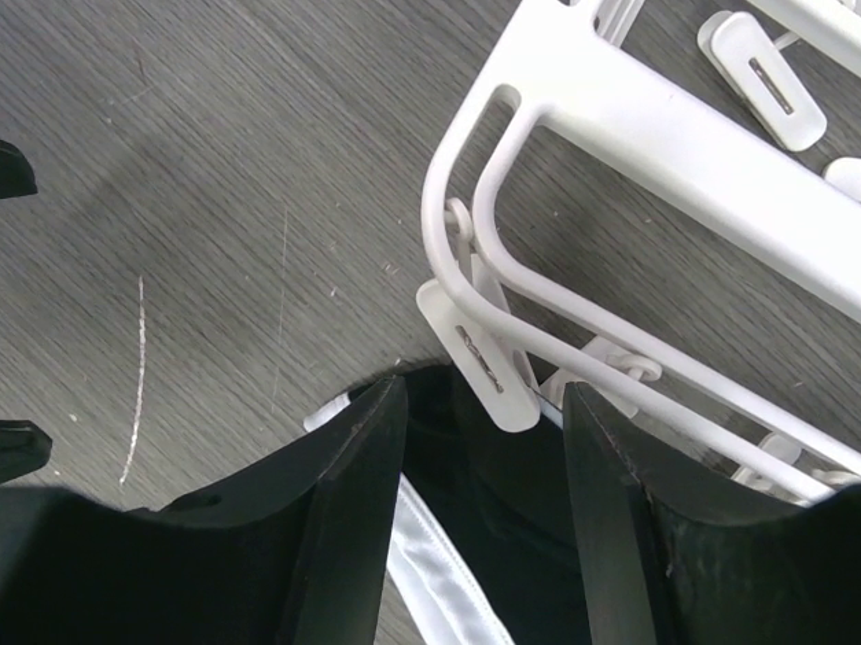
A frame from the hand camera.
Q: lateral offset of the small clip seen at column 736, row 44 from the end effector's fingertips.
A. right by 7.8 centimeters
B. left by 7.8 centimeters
A
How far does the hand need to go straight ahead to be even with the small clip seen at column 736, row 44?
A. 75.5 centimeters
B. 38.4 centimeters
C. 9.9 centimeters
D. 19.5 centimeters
C
